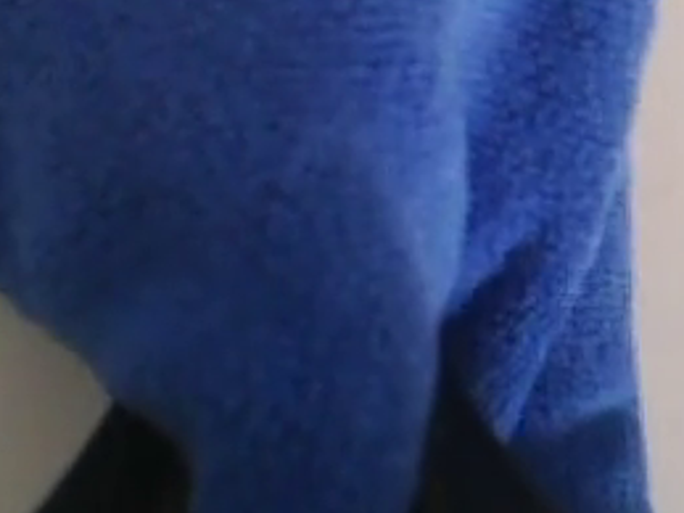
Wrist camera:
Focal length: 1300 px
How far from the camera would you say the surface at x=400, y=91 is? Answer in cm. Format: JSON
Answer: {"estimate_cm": 9.5}
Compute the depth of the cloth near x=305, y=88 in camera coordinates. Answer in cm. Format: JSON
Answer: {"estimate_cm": 9.2}
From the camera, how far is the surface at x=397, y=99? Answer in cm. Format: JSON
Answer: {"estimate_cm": 9.5}
